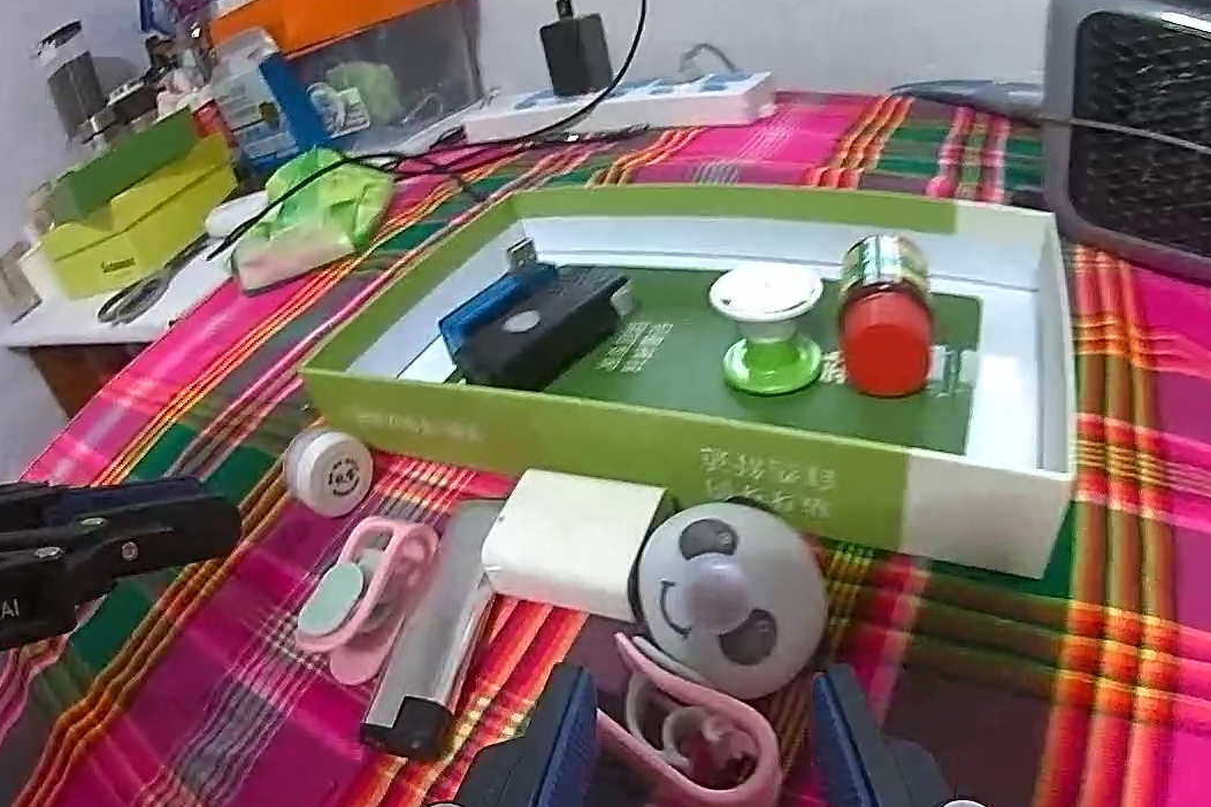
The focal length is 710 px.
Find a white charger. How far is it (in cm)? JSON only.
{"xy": [574, 532], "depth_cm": 16.6}
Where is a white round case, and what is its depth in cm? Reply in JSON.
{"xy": [329, 467], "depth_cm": 20.1}
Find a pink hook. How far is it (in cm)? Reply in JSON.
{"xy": [700, 748], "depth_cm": 13.7}
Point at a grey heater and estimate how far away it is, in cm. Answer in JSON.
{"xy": [1172, 139], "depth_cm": 20.6}
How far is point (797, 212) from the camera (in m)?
0.262
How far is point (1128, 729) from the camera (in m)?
0.128
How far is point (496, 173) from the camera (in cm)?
44.9
